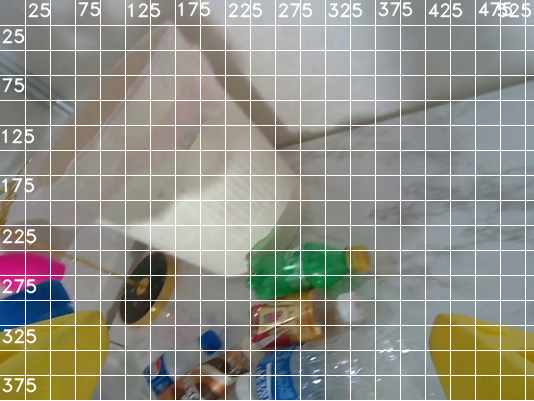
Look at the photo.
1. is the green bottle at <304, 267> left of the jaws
No
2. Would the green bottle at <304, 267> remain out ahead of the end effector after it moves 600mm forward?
No
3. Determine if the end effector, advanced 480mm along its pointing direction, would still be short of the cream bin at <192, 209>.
No
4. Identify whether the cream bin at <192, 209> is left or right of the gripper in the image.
Left
